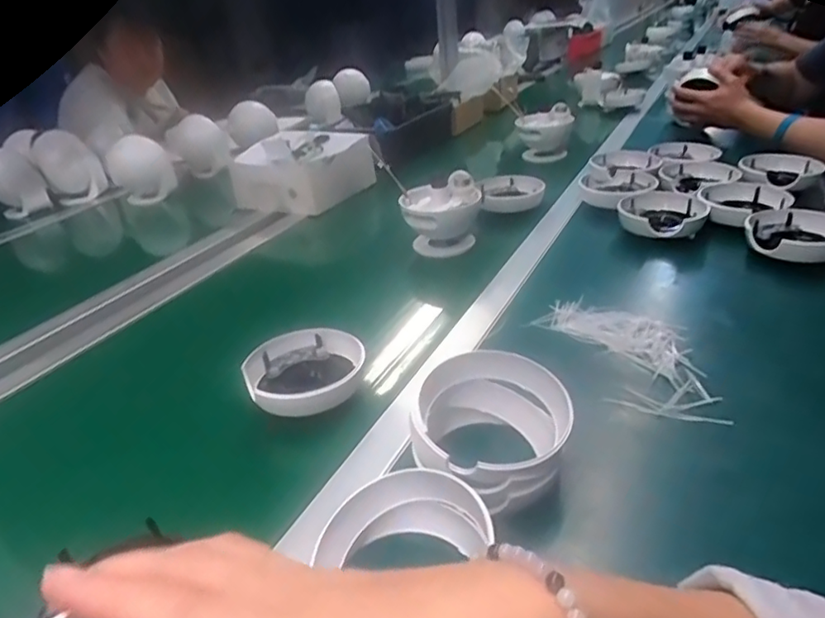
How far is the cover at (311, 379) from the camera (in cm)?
58.3
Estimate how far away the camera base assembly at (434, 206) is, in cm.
85.9
